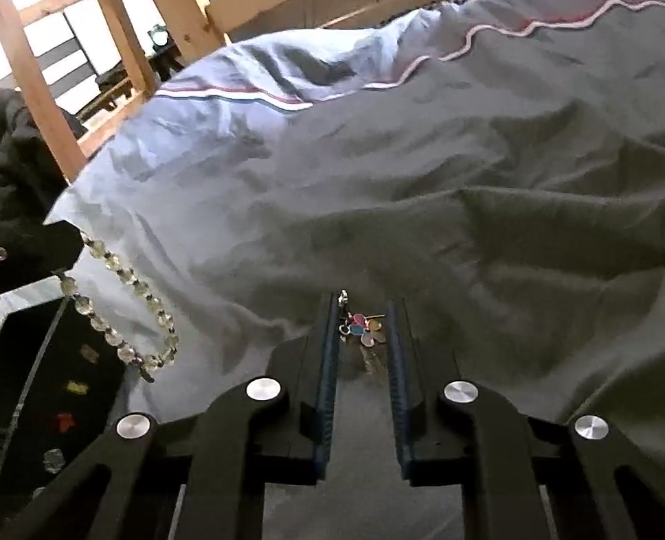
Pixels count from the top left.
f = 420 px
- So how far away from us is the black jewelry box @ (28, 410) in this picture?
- 197 mm
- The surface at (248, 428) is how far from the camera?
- 72 mm
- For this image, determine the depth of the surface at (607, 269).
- 147 mm
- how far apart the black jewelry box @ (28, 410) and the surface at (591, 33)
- 479 mm
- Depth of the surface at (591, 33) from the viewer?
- 254 mm
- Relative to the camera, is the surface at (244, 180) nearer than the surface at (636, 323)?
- nope
